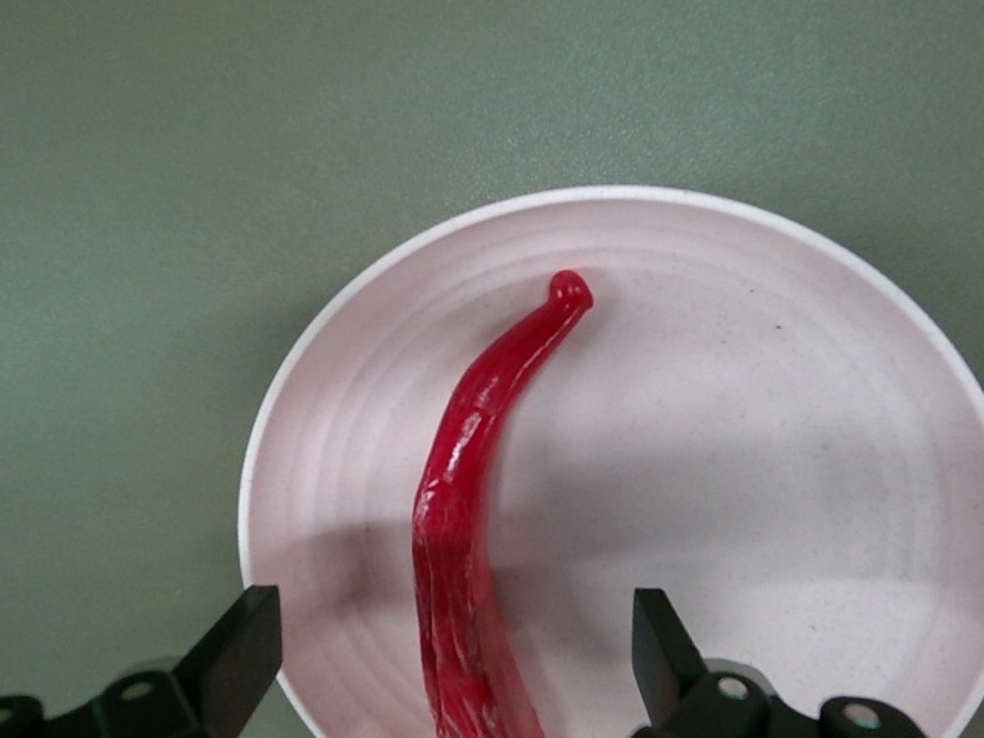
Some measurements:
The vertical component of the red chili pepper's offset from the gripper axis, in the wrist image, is 0.02 m down.
